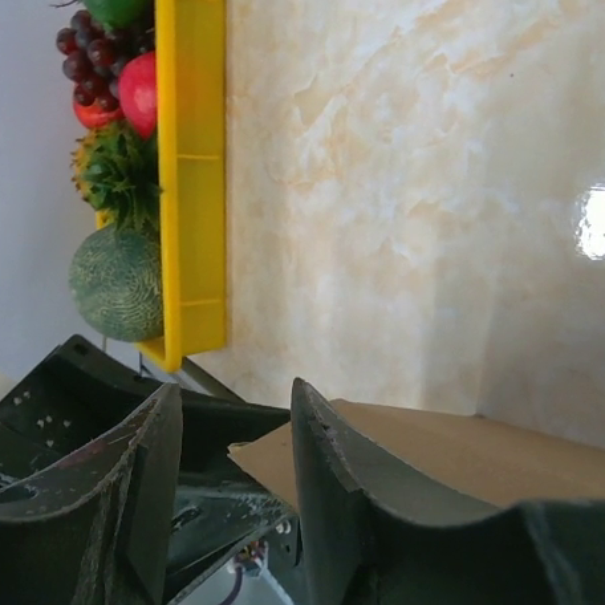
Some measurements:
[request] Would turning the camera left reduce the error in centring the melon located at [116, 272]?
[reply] Yes
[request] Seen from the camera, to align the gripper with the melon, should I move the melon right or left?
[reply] Right
